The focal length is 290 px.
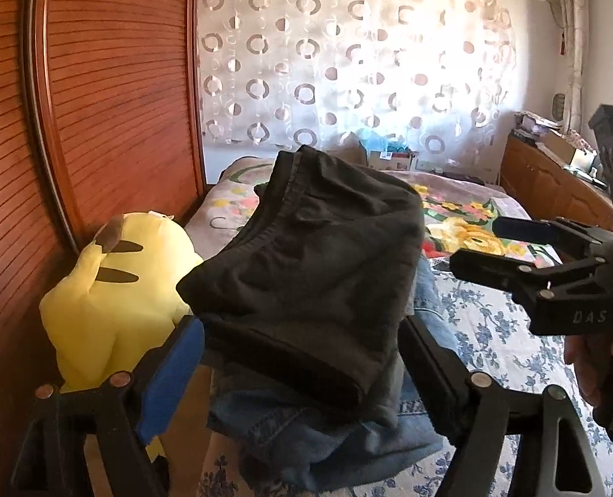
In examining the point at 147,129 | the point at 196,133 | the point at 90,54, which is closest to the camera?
the point at 90,54

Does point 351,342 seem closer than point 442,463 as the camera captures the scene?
Yes

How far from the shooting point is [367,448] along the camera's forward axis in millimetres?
124

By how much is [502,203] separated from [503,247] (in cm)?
43.7

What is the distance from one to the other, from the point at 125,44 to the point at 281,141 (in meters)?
1.49

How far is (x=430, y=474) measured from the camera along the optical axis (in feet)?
0.54

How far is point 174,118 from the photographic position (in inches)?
32.63

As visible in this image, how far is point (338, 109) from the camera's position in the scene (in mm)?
1777

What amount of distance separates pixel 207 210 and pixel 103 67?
0.55 m

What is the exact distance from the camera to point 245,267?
17.9cm

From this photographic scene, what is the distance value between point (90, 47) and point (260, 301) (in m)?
0.64

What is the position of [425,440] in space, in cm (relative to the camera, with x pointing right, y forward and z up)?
(6.9, 13.3, -11.0)

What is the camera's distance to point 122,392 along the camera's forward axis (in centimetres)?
6.2

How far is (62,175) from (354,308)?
545 mm

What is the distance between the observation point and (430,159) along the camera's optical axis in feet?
6.20

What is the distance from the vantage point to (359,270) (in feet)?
0.61

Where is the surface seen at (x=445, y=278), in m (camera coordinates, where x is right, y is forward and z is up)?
(0.177, 0.346, -0.038)

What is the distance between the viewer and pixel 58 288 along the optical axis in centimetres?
33.5

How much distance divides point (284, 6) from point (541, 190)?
2.00 metres

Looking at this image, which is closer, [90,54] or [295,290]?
[295,290]

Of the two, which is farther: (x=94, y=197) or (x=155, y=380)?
(x=94, y=197)

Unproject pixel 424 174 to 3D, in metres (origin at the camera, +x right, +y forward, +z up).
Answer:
(0.549, 1.260, 0.342)

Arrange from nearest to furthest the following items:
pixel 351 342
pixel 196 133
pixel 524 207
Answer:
pixel 351 342, pixel 196 133, pixel 524 207
